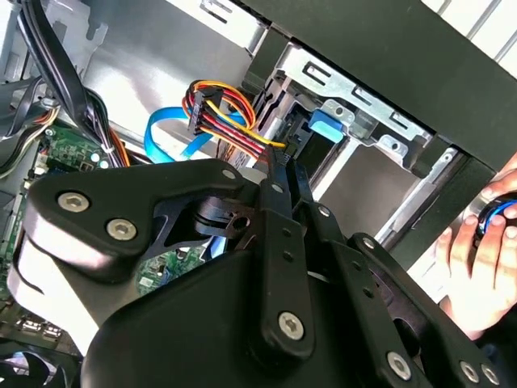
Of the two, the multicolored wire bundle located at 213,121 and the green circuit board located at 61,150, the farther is the green circuit board.
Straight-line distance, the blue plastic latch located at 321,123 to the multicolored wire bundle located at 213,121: 5.1 centimetres.
